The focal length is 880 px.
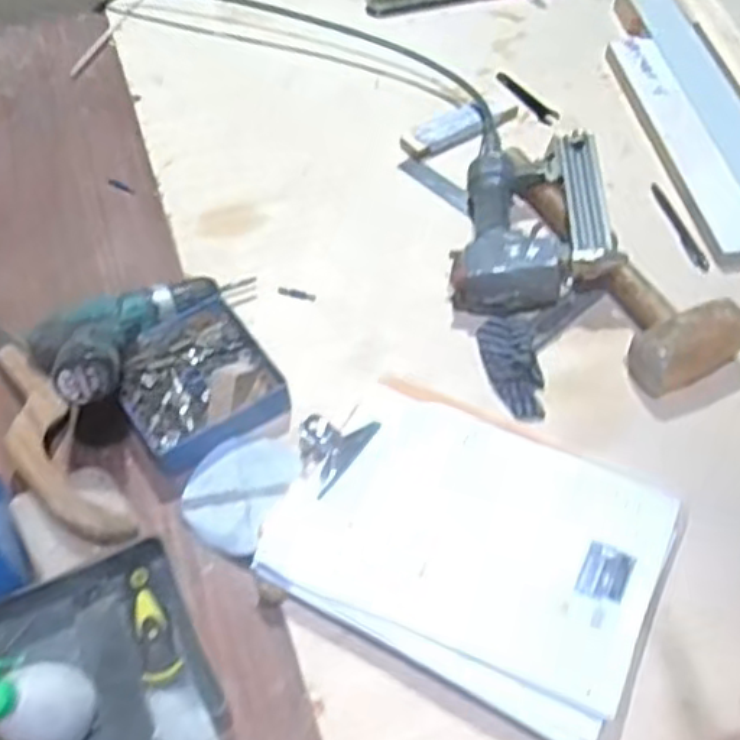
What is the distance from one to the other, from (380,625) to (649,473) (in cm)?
27.4

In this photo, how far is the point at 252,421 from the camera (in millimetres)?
792

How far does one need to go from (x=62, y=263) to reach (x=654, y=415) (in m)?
0.617

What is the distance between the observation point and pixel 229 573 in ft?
2.372

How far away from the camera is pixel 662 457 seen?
776 millimetres

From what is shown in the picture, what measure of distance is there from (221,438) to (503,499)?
25.3 centimetres

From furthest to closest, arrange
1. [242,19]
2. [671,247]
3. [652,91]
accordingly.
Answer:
1. [242,19]
2. [652,91]
3. [671,247]

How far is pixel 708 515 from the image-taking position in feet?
2.438

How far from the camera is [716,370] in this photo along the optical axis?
83.5cm

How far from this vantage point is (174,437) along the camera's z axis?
772mm

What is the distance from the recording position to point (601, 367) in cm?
84.3

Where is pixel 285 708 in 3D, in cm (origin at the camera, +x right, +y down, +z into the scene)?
(-6.4, 25.6, 65.4)

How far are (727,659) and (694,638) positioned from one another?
0.028 meters

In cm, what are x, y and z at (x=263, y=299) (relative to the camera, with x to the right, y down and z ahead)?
(-10.7, -7.0, 89.3)

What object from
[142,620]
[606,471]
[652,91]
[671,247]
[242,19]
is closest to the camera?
[142,620]

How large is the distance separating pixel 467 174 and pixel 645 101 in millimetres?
254

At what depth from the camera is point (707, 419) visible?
2.638 ft

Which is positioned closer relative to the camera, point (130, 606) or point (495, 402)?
point (130, 606)

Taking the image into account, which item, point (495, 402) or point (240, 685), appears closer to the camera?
point (240, 685)

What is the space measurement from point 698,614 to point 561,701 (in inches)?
5.78

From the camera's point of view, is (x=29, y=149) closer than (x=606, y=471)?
No

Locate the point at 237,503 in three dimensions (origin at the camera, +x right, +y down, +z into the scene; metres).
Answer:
(-0.114, 0.116, 0.756)

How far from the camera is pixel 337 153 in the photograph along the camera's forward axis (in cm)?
102.0
